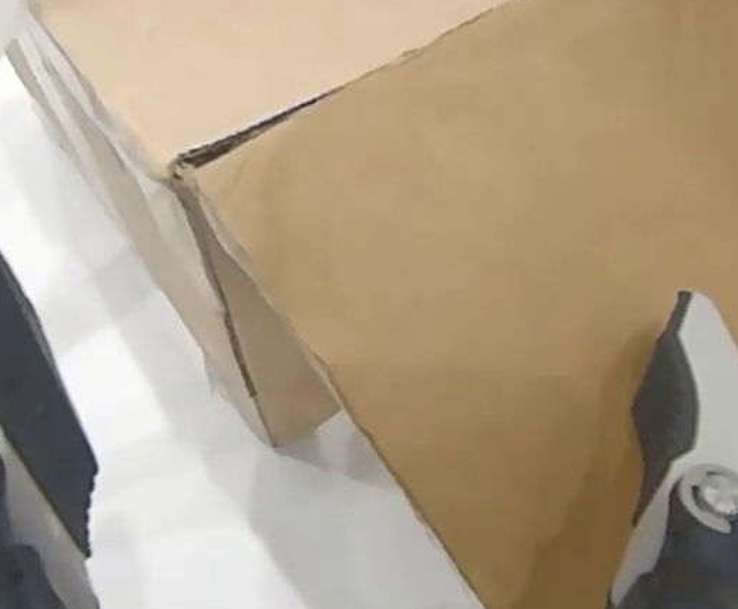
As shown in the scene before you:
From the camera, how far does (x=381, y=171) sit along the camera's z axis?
0.441ft

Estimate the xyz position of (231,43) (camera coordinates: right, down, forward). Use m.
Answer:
(-0.032, -0.062, 0.155)

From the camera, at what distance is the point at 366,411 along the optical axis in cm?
12.4

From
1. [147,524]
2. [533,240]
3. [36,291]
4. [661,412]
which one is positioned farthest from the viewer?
[36,291]

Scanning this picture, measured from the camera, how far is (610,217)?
13.7 centimetres

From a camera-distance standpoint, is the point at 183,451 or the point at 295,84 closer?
the point at 295,84

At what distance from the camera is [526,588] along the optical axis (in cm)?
12.0

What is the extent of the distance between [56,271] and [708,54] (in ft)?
0.90

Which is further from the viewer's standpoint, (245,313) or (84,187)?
(84,187)

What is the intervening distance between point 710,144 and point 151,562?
0.22 m

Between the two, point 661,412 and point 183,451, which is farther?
point 183,451

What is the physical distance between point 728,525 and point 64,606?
0.08 m

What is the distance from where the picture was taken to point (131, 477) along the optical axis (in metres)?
0.26

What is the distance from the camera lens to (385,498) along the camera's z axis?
256mm

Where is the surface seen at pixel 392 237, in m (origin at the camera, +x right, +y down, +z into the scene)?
(0.005, -0.013, 0.132)

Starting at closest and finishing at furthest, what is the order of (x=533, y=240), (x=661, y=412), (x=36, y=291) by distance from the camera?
(x=661, y=412), (x=533, y=240), (x=36, y=291)

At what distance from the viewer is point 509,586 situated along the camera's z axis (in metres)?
0.12

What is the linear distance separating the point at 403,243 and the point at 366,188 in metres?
0.01

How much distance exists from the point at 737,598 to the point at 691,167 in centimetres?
9.4

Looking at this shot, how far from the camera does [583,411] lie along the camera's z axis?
128mm

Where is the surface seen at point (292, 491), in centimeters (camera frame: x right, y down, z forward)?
(-2.8, 7.0, 25.8)

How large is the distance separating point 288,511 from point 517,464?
14.9 cm

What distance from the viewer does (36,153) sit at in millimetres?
346
